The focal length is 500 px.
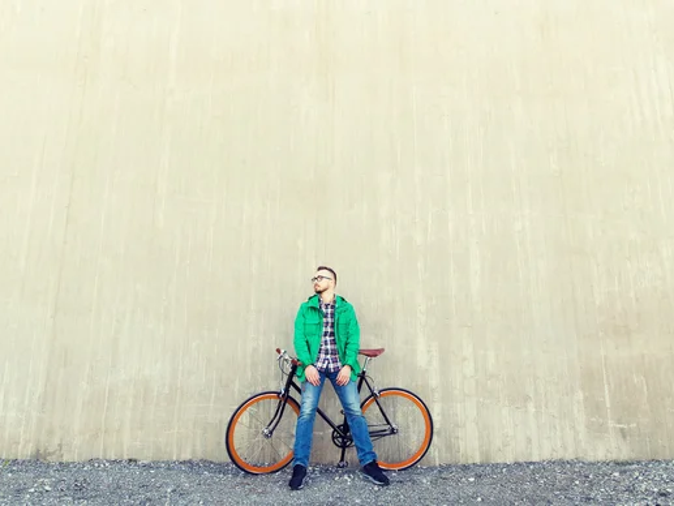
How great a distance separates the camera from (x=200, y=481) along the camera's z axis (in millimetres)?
3541

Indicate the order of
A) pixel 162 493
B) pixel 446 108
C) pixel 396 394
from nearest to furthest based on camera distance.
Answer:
pixel 162 493
pixel 396 394
pixel 446 108

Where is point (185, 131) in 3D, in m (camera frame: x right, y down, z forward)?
(-1.41, -1.14, 4.66)

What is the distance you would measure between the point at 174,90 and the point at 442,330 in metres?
3.32

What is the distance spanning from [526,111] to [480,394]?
2.69 meters

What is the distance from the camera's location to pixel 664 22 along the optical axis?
205 inches

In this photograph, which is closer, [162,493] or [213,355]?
[162,493]

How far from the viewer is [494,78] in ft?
16.3

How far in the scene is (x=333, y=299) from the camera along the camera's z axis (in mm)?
3817

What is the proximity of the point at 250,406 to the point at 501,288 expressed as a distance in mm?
2340

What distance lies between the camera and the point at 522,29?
5123 millimetres

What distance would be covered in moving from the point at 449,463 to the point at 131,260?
3143 millimetres

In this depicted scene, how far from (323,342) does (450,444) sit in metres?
1.39

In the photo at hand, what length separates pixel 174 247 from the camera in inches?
172

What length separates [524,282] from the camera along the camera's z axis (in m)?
4.46

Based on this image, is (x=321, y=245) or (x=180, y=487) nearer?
(x=180, y=487)

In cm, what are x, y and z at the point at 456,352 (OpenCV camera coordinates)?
(101, 84, 428)

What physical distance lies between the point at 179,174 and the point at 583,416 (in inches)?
159

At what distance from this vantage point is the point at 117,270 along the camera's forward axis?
4.31 metres

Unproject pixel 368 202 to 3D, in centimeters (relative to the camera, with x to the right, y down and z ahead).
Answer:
(28, -45, 456)

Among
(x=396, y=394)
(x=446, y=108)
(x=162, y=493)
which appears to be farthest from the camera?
(x=446, y=108)

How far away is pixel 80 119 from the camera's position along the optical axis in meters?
4.64

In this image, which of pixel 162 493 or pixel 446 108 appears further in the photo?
pixel 446 108
